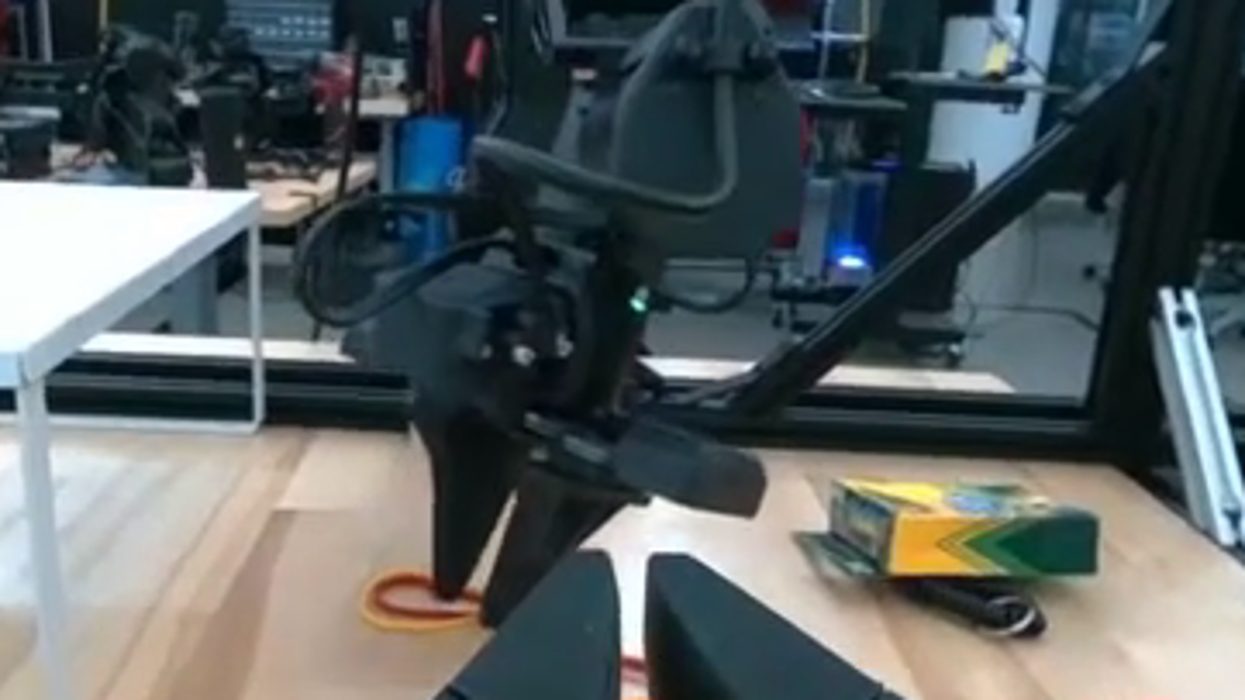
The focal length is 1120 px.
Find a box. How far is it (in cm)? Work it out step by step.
Location: (925, 529)
Edge pixels: (832, 526), (1097, 533)
Apparent span = sqrt((1097 - 832)^2 + (533 - 526)^2) = 265 px
True span ≈ 11.4 cm
Depth = focal length * true span / apparent span = 1120 * 11.4 / 265 = 48.2 cm
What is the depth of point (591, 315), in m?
0.38
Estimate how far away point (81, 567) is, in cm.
48.4
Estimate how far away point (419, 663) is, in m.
0.42
